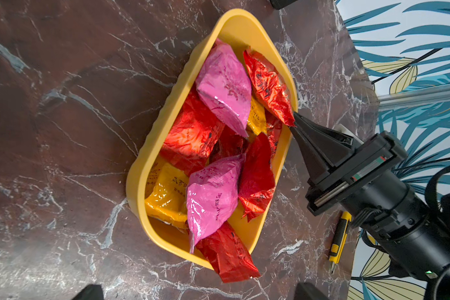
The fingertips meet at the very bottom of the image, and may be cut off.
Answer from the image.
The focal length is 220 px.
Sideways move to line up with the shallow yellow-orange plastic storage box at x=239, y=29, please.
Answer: right by 4.7 centimeters
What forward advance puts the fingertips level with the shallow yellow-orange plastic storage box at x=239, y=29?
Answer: 22.3 centimeters
